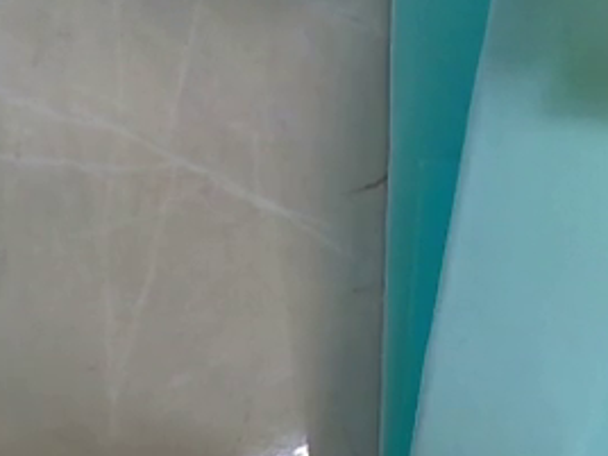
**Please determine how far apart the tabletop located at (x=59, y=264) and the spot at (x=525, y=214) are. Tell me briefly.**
It comes to 45 millimeters.

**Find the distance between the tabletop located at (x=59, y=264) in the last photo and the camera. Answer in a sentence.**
The camera is 71 millimeters from the tabletop located at (x=59, y=264) in the last photo.

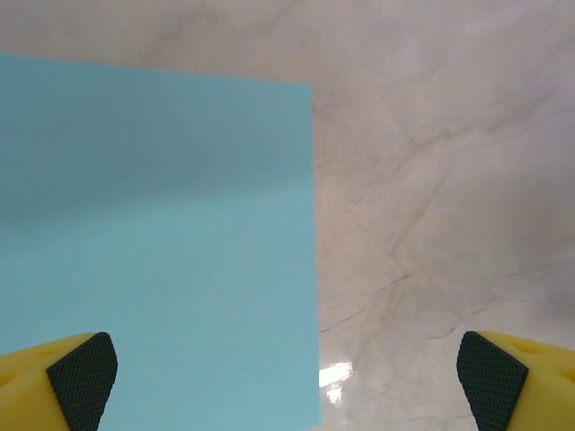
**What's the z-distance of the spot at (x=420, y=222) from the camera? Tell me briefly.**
222 millimeters from the camera.

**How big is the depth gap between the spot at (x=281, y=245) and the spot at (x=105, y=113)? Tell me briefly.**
31 millimeters farther.

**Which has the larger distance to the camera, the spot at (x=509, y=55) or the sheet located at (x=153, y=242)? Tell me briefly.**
The spot at (x=509, y=55) is the more distant one.

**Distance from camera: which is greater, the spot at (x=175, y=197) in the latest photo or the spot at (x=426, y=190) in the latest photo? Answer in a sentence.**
The spot at (x=426, y=190) in the latest photo, it's more distant.

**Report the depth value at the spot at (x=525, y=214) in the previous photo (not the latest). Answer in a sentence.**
The camera is 90 millimeters from the spot at (x=525, y=214) in the previous photo (not the latest).

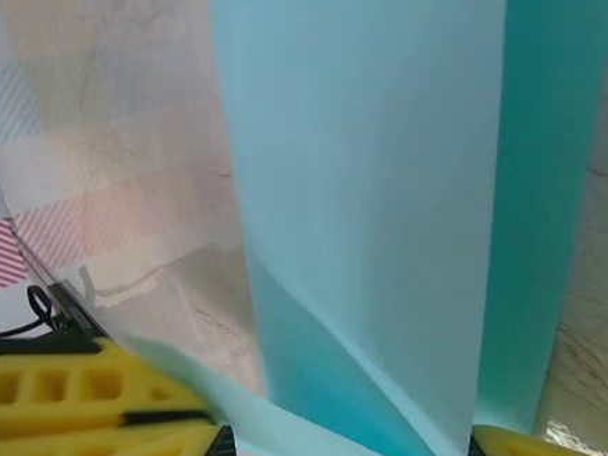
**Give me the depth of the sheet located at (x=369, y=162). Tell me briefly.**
It's roughly 107 millimeters from the lens.

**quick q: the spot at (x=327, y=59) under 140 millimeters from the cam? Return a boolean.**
True

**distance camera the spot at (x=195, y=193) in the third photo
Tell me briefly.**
That's 181 millimeters.

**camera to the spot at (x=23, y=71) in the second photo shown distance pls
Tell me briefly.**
Close to 146 millimeters.

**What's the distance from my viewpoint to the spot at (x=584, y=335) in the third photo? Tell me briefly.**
Approximately 79 millimeters.

